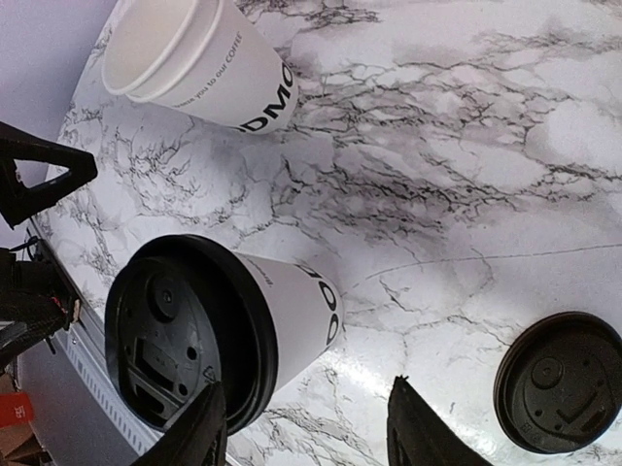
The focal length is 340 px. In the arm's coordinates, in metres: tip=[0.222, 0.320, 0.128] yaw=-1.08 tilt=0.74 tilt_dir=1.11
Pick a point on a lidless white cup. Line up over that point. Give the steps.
Lidless white cup: pixel (192, 57)
Where the gripper would land: (394, 333)
Error right in the picture ≈ -0.064 m
Error up in the picture ≈ 0.145 m
Picture right, in the arm's axes = (cos(yaw), sin(yaw)) = (cos(-1.08), sin(-1.08)) = (0.471, -0.882)
Picture up, in the arm's axes = (-sin(yaw), cos(yaw)) = (0.882, 0.471)
Move = error right * picture right + error up * picture up = -0.064 * (0.471, -0.882) + 0.145 * (0.882, 0.471) = (0.098, 0.125) m
New position = tip + move = (0.222, 0.320) + (0.098, 0.125) = (0.320, 0.445) m
Length of the move = sqrt(0.098^2 + 0.125^2) = 0.159 m
Lined up already (within 0.02 m)? 0.159 >= 0.02, so no
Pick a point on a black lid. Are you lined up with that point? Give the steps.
Black lid: pixel (558, 385)
Where the gripper would land: (394, 333)
Error right in the picture ≈ 0.101 m
Error up in the picture ≈ -0.029 m
Picture right, in the arm's axes = (cos(yaw), sin(yaw)) = (cos(-1.08), sin(-1.08)) = (0.471, -0.882)
Picture up, in the arm's axes = (-sin(yaw), cos(yaw)) = (0.882, 0.471)
Move = error right * picture right + error up * picture up = 0.101 * (0.471, -0.882) + (-0.029) * (0.882, 0.471) = (0.022, -0.103) m
New position = tip + move = (0.222, 0.320) + (0.022, -0.103) = (0.244, 0.217) m
Length of the move = sqrt(0.022^2 + (-0.103)^2) = 0.105 m
Lined up (within 0.02 m)? 0.105 >= 0.02, so no
